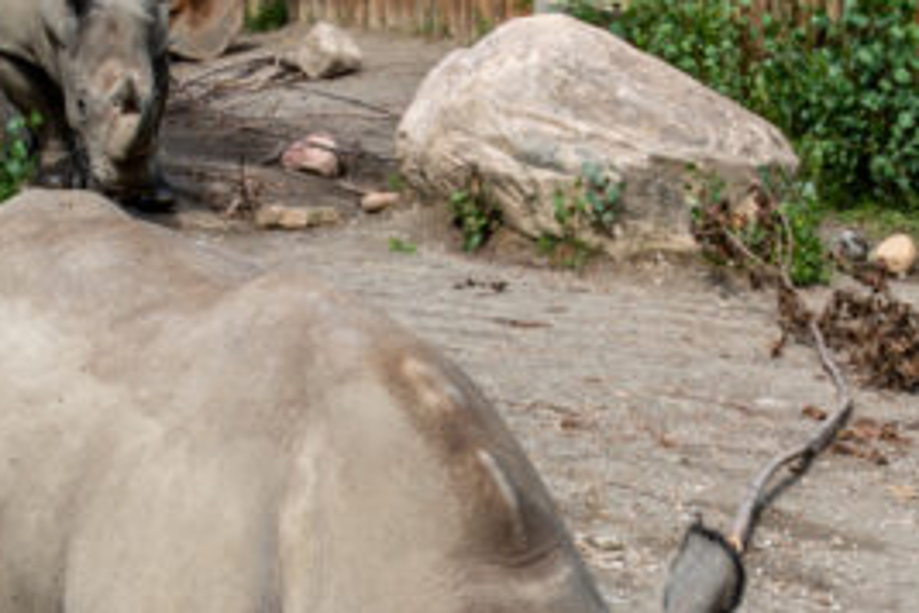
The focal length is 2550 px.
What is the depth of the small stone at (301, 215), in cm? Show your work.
Edges: (254, 215), (337, 221)
Actual size ≈ 38.2 cm
Apparent size = √((337 − 254)² + (221 − 215)²) = 83 px
Distance = focal length × actual size ÷ apparent size = 2550 × 38.2 ÷ 83 = 1173.6 cm
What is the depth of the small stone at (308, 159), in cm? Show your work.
Edges: (280, 158), (343, 158)
Actual size ≈ 31.8 cm
Apparent size = 343 − 280 = 63 px
Distance = focal length × actual size ÷ apparent size = 2550 × 31.8 ÷ 63 = 1287.1 cm
